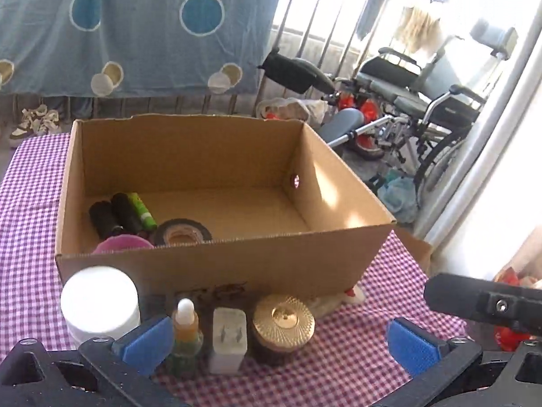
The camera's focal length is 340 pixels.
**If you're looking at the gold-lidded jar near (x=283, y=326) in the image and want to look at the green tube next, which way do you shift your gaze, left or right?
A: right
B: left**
B

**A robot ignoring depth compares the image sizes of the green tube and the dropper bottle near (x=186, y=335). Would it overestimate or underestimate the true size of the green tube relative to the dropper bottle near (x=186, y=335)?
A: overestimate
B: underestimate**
B

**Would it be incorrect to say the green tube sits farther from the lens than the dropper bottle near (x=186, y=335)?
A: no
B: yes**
A

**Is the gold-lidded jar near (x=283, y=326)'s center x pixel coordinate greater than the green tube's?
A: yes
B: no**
A

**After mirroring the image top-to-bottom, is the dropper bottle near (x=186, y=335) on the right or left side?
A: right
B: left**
B

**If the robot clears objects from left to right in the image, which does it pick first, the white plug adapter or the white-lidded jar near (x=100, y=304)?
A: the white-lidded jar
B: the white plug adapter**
A

